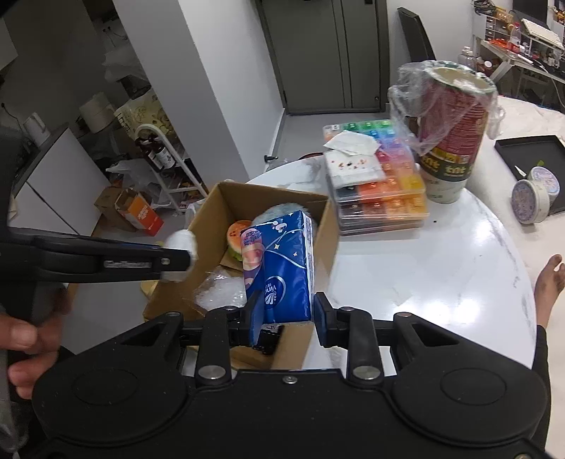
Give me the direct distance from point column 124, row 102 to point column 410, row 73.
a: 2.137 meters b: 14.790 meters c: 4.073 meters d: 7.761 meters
a
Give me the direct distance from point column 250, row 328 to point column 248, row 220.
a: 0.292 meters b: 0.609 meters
a
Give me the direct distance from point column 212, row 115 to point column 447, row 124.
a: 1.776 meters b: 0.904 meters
b
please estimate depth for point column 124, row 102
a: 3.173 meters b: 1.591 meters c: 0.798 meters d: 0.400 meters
b
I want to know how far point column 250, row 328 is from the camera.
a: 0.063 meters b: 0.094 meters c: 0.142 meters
b
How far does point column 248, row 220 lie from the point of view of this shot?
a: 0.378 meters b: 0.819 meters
a
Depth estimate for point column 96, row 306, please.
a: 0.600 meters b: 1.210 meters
b
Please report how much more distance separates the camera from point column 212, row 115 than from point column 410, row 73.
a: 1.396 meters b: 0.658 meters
b
